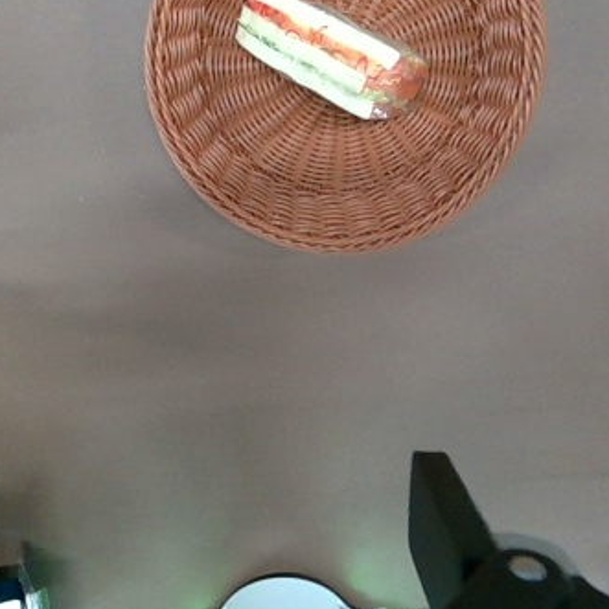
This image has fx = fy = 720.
**What forward advance puts the fingertips level with the sandwich, in meters?**
Close to 0.337 m.

**fingers to the round reddish-brown wicker basket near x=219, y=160 how far
Use meters.**
About 0.427 m.

**How far is the sandwich laterally from where the fingertips are, in meters?**
Roughly 0.060 m right for the sandwich.

